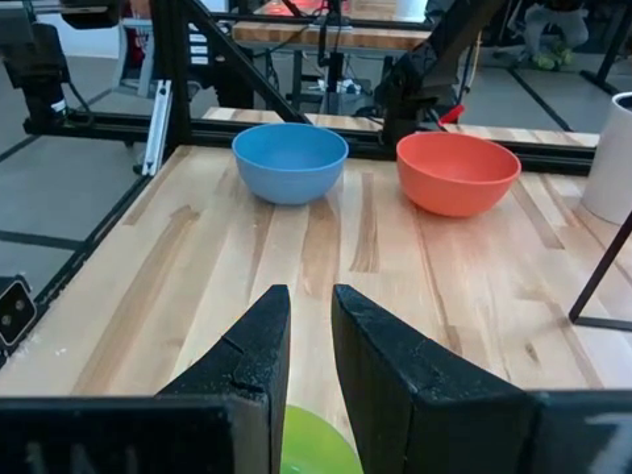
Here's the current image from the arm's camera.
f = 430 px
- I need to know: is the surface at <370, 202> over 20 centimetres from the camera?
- yep
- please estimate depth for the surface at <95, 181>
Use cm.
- It's about 221.3 centimetres away.
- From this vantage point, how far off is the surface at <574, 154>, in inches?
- That's 28.7 inches.
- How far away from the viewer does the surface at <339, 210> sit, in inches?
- It's about 22.3 inches away.
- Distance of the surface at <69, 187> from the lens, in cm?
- Roughly 214.4 centimetres from the viewpoint.
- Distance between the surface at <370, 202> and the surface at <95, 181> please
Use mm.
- It comes to 2073 millimetres.
